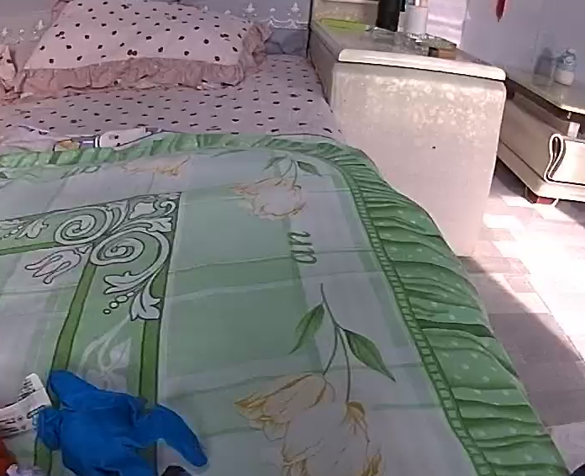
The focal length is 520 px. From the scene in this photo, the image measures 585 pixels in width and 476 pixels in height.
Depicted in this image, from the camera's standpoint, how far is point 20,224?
625 millimetres

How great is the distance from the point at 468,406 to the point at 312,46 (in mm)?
1627

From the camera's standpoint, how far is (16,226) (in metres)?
0.624

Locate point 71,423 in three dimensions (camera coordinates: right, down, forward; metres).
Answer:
(-0.157, 0.118, 0.316)

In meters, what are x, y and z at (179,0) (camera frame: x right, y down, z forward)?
(-0.449, -0.897, 1.771)

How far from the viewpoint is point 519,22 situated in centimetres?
221.8

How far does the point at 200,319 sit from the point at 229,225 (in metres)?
0.163

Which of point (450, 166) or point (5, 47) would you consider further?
point (5, 47)

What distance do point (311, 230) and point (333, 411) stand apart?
255 millimetres

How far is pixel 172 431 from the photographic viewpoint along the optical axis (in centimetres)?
31.2

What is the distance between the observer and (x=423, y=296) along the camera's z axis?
1.527 ft

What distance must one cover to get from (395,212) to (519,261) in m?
1.129

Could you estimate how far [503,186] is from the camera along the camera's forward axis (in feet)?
6.917

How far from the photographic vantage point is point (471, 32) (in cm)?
225.1

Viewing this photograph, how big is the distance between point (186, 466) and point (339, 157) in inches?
21.39

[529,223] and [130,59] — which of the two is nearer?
[130,59]

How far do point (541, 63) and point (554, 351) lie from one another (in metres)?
1.761

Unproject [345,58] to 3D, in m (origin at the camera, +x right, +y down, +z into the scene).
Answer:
(0.114, -0.446, 1.221)

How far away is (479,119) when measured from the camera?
1.267 metres

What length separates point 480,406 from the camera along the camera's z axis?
35.4cm

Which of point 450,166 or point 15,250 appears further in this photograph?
point 450,166

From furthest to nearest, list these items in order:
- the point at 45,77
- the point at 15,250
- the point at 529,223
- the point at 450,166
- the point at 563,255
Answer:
the point at 529,223 → the point at 563,255 → the point at 45,77 → the point at 450,166 → the point at 15,250

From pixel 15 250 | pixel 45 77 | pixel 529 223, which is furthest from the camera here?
pixel 529 223
